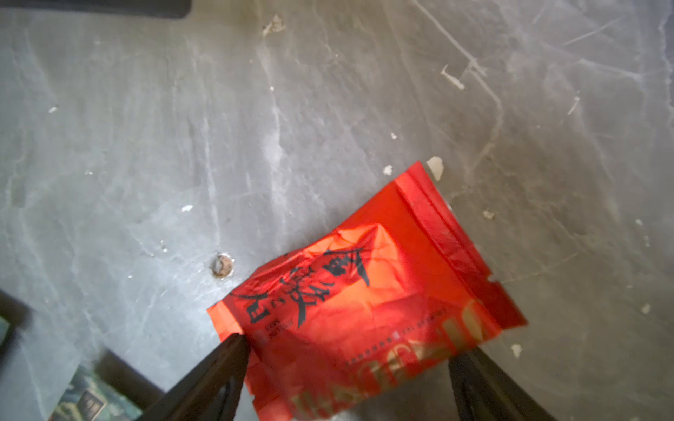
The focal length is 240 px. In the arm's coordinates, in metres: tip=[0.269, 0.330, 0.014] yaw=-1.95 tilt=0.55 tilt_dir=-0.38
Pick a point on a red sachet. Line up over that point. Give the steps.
Red sachet: pixel (364, 284)
Spot straight below the gripper: (345, 346)
Offset right in the image ≈ 0.007 m
Offset up in the image ≈ 0.026 m
Image right, in the arm's axes = (cos(yaw), sin(yaw)) = (cos(-1.95), sin(-1.95)) = (-0.370, -0.929)
Image up, in the arm's axes = (-sin(yaw), cos(yaw)) = (0.929, -0.370)
Move = offset right × image right + offset up × image up = 0.007 × (-0.370, -0.929) + 0.026 × (0.929, -0.370) = (0.022, -0.016) m
New position = tip + move = (0.269, 0.330) + (0.022, -0.016) = (0.291, 0.314) m
Length of the move = √(0.022² + (-0.016)²) = 0.027 m
Lined up before the move (within 0.02 m)? 0.027 ≥ 0.02, so no
